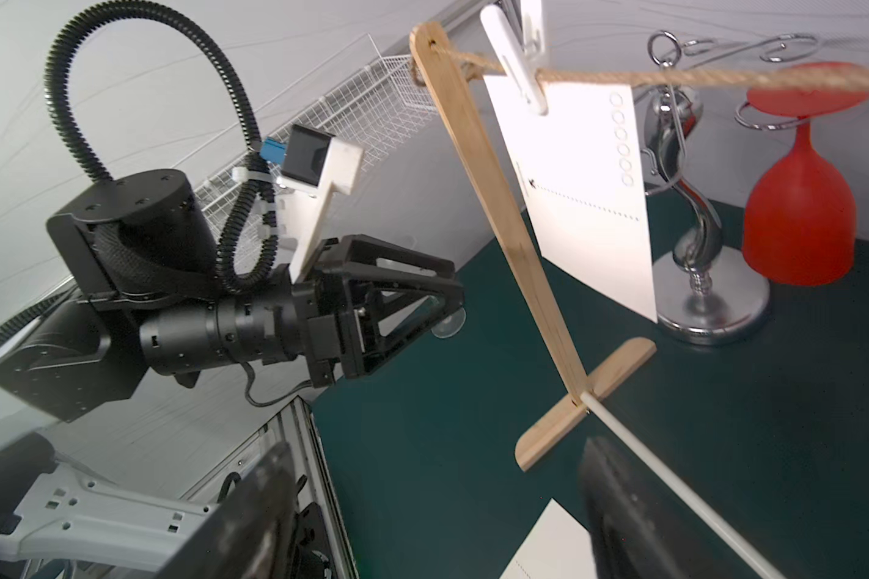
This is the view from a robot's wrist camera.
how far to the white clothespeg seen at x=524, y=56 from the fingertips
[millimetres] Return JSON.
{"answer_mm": 183}
